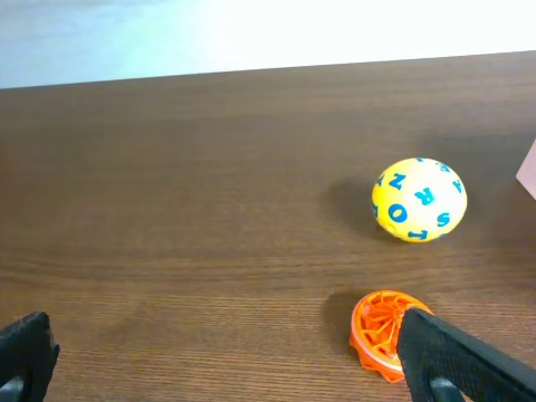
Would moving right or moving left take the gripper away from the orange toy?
left
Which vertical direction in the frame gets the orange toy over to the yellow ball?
up
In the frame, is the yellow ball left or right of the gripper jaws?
right
